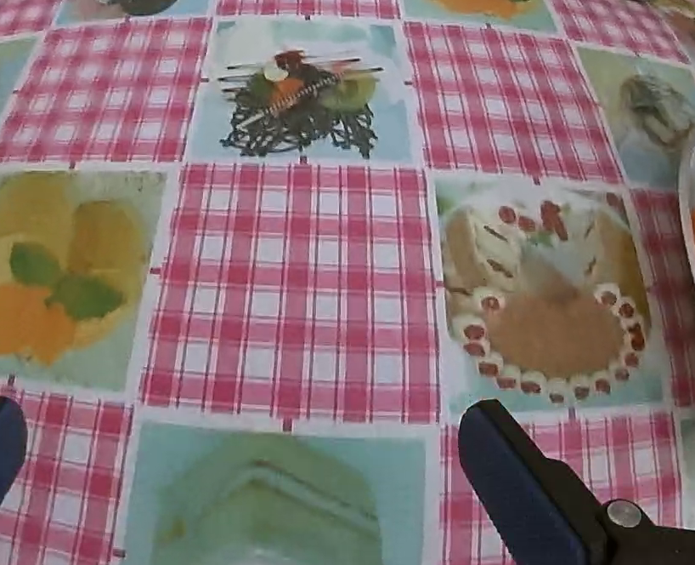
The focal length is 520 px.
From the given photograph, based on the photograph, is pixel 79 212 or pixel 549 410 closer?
pixel 549 410

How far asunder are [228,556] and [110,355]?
0.323ft

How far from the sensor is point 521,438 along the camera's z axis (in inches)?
3.69

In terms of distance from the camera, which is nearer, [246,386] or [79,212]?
[246,386]

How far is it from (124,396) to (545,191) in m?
0.228

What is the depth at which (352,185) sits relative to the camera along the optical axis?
9.96 inches

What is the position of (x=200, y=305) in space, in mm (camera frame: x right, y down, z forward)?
(-63, 10, 219)

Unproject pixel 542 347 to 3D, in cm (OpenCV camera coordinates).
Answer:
(8.9, 3.0, 22.5)

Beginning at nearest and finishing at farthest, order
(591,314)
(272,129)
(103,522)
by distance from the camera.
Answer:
(103,522)
(591,314)
(272,129)

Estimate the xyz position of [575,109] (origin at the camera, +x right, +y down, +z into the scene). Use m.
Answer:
(0.147, -0.102, 0.292)

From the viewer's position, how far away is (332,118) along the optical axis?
27.2cm

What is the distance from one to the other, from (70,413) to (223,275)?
91mm

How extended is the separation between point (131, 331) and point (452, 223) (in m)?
0.157

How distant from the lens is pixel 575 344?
22.6 centimetres

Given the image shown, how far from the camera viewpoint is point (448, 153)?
267 mm

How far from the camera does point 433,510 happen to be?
0.190 m

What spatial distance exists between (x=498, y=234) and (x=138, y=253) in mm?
173

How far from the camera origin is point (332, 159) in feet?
0.849

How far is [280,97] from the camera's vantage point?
0.277 metres

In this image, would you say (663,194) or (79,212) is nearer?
(79,212)

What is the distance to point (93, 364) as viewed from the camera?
202mm

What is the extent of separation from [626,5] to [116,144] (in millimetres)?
422

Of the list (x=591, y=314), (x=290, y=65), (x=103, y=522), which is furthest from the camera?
(x=290, y=65)
